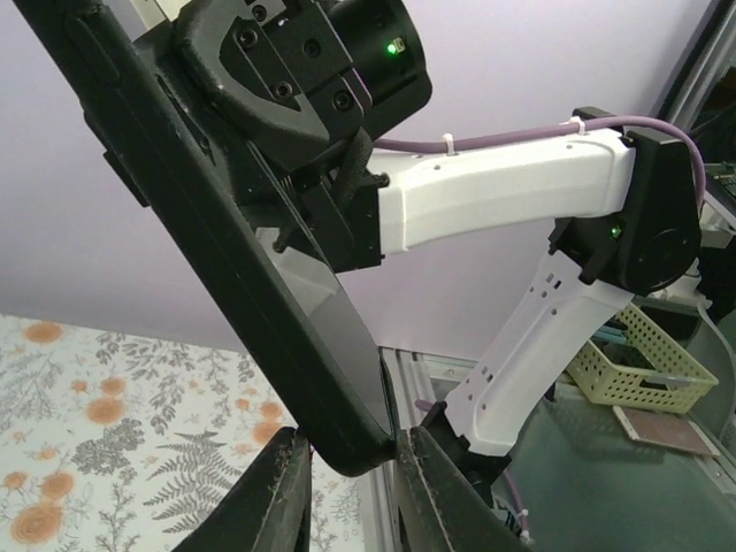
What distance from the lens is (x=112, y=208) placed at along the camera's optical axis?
0.670 m

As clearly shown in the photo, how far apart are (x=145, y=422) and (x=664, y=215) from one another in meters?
0.561

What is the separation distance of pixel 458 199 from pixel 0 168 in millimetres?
628

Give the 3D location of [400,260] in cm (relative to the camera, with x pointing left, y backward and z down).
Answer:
(-4.8, -75.9, -2.4)

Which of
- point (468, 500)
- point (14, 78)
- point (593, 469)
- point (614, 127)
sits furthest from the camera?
point (593, 469)

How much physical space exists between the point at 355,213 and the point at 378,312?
20.13 inches

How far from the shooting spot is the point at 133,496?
493mm

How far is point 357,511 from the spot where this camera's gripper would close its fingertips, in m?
0.512

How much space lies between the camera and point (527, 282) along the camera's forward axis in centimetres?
80.2

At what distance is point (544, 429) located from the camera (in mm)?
758

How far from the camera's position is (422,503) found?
6.8 cm

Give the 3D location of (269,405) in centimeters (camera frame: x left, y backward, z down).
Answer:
(13.1, -65.4, 17.1)

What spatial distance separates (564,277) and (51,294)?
70.2 cm

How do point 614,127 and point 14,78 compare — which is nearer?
point 614,127

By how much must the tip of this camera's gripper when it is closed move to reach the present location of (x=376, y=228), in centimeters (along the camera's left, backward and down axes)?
(-0.8, -21.2, -6.3)

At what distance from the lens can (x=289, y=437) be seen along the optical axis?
0.277 ft

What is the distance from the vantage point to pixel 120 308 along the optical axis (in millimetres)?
741

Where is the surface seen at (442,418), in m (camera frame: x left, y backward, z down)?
(-0.073, -0.502, 0.142)

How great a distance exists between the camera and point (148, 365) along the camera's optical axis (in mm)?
656

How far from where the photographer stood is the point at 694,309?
1041 millimetres

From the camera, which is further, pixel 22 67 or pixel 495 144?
pixel 22 67

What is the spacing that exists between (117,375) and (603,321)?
1.848 feet

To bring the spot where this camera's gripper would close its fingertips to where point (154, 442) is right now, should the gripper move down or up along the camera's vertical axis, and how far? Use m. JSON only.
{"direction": "down", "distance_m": 0.156}

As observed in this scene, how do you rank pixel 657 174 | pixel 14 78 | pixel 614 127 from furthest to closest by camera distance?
1. pixel 14 78
2. pixel 614 127
3. pixel 657 174

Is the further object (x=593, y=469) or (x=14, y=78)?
(x=593, y=469)

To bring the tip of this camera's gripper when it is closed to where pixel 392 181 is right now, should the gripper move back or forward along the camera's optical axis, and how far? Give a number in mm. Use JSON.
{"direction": "forward", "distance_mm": 211}

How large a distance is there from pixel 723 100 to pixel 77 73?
31.56 inches
